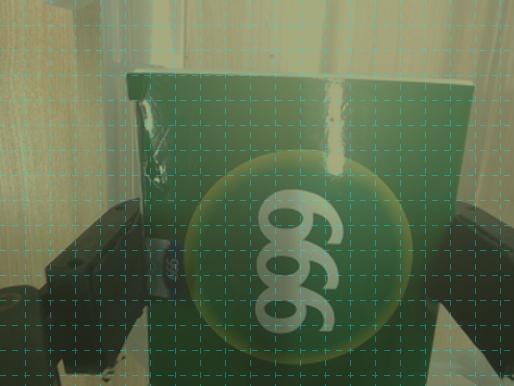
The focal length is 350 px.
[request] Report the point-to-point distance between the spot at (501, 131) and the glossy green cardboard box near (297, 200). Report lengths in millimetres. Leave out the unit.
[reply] 190
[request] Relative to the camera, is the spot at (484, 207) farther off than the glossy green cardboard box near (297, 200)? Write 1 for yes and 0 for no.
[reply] 1
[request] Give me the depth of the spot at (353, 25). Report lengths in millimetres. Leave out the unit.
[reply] 188
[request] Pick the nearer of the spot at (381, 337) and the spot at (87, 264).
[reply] spot at (87, 264)
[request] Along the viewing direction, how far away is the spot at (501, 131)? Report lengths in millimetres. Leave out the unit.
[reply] 205
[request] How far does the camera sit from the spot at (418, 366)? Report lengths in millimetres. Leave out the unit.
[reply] 88
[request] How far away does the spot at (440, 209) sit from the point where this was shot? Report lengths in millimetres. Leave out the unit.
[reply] 80
